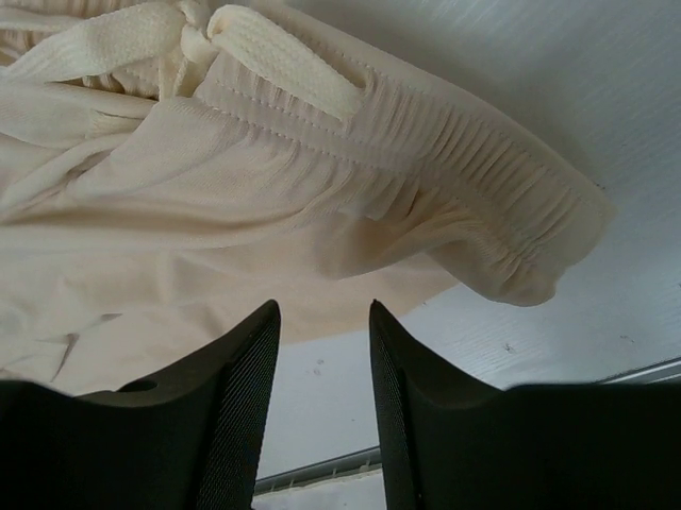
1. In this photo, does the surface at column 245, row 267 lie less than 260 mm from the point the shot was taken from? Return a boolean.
true
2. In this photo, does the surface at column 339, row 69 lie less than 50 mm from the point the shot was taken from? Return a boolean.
false
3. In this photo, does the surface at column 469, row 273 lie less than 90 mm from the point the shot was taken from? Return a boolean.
false
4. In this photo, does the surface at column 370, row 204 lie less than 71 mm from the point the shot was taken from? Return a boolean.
false
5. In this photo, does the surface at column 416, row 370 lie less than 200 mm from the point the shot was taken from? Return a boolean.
true
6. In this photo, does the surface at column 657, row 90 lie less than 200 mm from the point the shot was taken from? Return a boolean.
true
